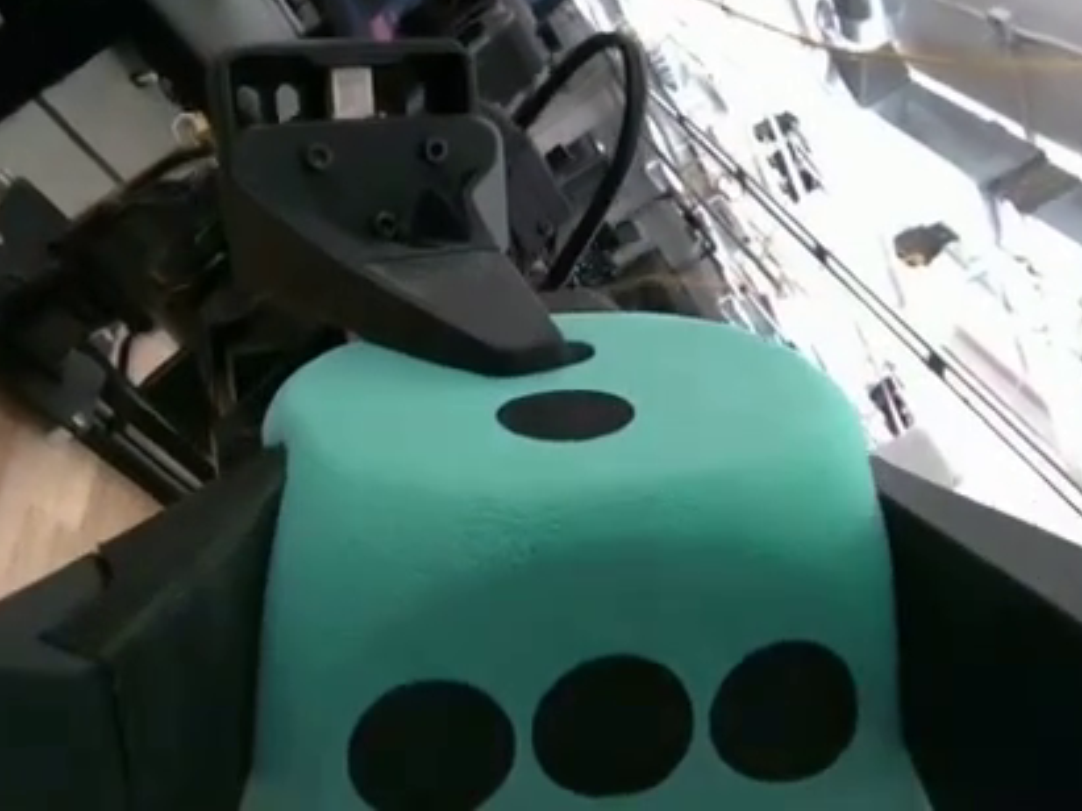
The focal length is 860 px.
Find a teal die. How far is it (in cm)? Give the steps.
Pixel: (580, 627)
Edge pixels: (272, 562), (888, 562)
Size in the image = 888 − 272 = 616 px
Physical size ≈ 6.2 cm
Depth = focal length × physical size / size in the image = 860 × 6.2 / 616 = 8.7 cm
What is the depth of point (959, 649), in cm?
7.9
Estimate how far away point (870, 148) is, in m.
4.504
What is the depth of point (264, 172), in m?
0.151
